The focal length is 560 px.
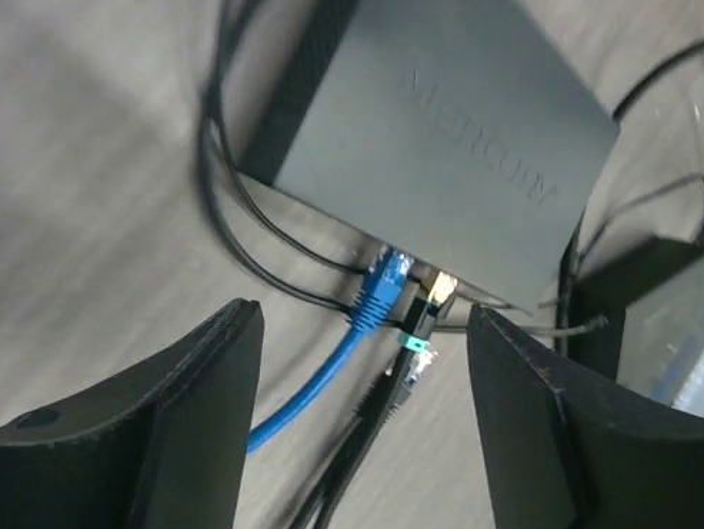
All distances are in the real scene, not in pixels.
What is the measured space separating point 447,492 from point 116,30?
0.277 metres

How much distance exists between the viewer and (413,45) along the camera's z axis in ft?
0.578

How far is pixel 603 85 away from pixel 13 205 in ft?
0.888

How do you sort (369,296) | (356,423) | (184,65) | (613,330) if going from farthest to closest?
(613,330) → (356,423) → (369,296) → (184,65)

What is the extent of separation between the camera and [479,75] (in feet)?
0.646

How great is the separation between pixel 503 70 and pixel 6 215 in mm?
167

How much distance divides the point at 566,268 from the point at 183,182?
0.221 metres

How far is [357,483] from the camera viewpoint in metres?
0.267

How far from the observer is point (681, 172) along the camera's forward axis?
0.367 m

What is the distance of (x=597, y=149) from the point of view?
0.837ft

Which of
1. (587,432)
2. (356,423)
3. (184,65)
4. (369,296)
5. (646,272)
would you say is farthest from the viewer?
(646,272)

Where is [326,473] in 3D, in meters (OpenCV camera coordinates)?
(-0.011, 0.090, 0.244)

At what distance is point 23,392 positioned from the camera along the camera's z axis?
0.165m

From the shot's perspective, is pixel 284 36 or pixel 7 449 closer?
pixel 7 449

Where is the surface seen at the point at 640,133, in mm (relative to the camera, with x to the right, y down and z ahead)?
(171, -78, 321)

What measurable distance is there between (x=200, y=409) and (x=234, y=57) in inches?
4.49

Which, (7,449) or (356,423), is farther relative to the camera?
(356,423)

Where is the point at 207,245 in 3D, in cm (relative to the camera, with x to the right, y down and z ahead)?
(-4.7, -0.6, 18.5)

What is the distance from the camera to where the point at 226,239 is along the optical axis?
187 mm

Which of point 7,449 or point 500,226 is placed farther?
point 500,226

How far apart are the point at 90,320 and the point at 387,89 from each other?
11.5 centimetres

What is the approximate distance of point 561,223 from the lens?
256mm

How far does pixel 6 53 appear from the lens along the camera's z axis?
0.138 metres
